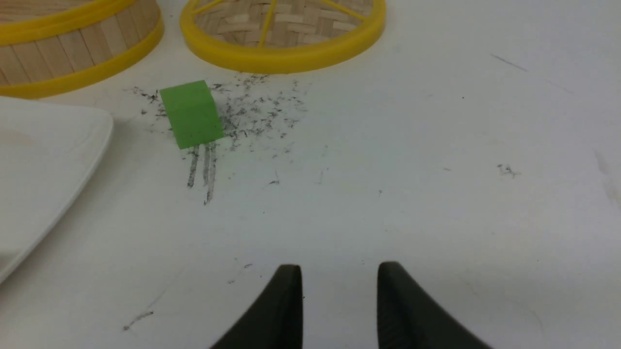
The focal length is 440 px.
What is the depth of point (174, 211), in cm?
29.1
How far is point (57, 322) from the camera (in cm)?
23.5
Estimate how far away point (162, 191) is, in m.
0.30
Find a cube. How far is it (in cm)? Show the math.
Location: (192, 114)
Edges: (183, 84), (201, 143)
Size in the image = sqrt((201 - 183)^2 + (143 - 84)^2) = 62 px
Actual size ≈ 4.7 cm
Distance from the camera = focal length * actual size / size in the image = 440 * 4.7 / 62 = 33.4 cm
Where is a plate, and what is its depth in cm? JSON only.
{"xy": [44, 160], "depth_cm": 32.5}
